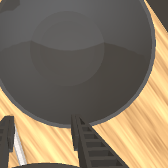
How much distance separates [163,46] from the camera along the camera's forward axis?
263 mm

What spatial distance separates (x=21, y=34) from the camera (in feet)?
0.746

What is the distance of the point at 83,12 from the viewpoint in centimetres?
24.2

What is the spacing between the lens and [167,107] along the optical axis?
0.268 meters

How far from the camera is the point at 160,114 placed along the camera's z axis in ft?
0.876

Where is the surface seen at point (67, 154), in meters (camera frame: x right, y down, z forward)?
(-0.015, 0.066, 0.255)

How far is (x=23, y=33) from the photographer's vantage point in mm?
230

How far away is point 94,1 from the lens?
0.233m

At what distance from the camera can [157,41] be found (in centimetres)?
26.1
